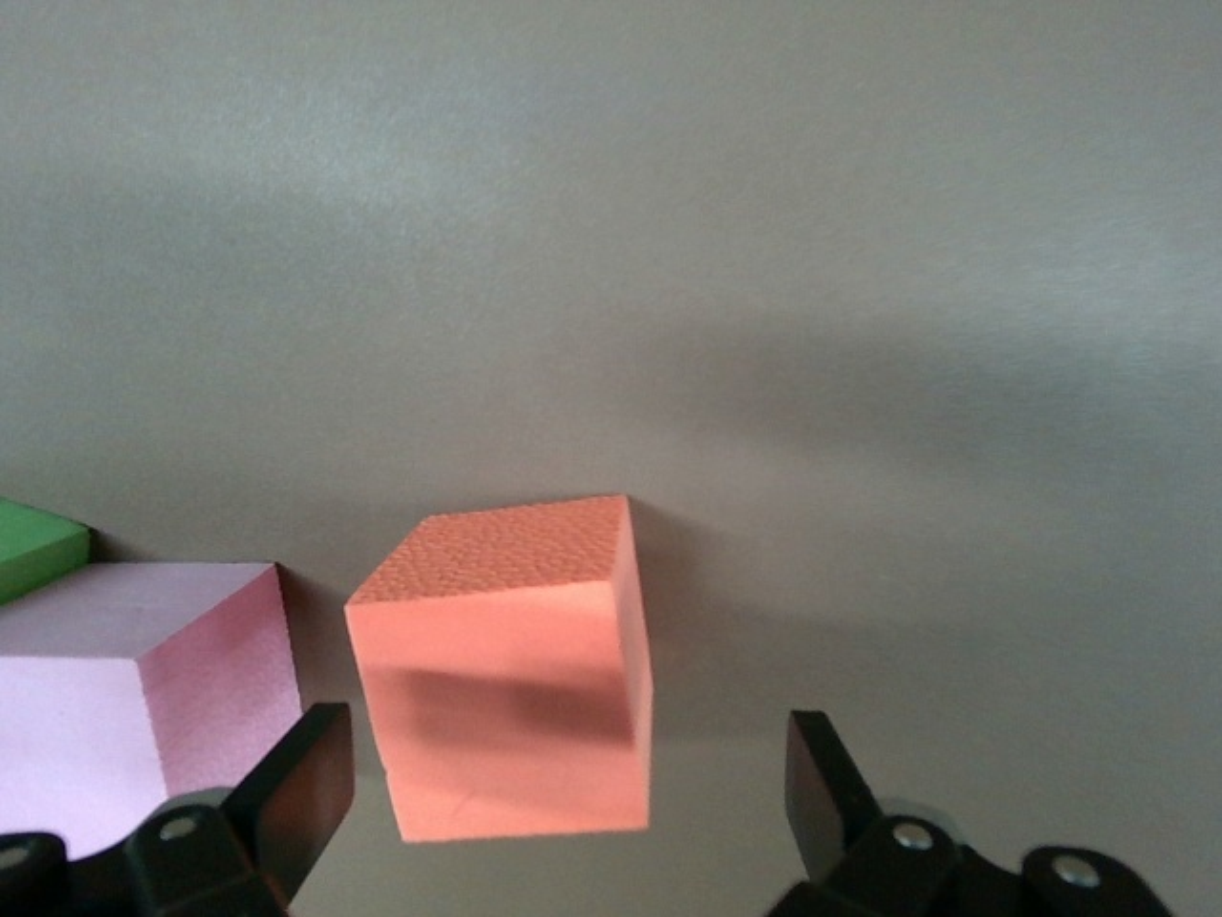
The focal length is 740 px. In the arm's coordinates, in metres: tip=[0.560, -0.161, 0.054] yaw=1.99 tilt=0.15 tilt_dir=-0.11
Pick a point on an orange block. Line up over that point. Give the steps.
Orange block: at (506, 669)
Going straight down, the gripper lands at: (570, 746)
Offset right in the picture ~ -0.013 m
Offset up in the picture ~ 0.020 m
Picture right, in the arm's axes = (cos(yaw), sin(yaw)) = (cos(1.99), sin(1.99)) = (-0.407, 0.913)
Picture up, in the arm's axes = (-sin(yaw), cos(yaw)) = (-0.913, -0.407)
Move = offset right * picture right + offset up * picture up = -0.013 * (-0.407, 0.913) + 0.020 * (-0.913, -0.407) = (-0.013, -0.020) m
New position = tip + move = (0.560, -0.161) + (-0.013, -0.020) = (0.547, -0.181) m
Distance to move = sqrt((-0.013)**2 + (-0.020)**2) = 0.024 m
Lined up before the move (within 0.02 m)? 0.024 >= 0.02, so no
